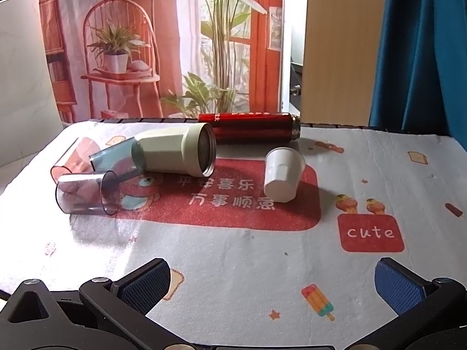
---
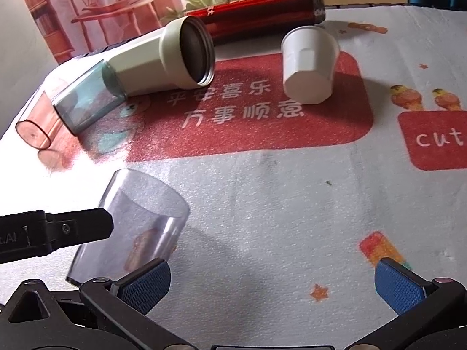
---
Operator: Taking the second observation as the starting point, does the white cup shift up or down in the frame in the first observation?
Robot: down
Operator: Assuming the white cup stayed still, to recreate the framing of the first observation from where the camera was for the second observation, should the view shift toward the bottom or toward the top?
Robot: toward the top
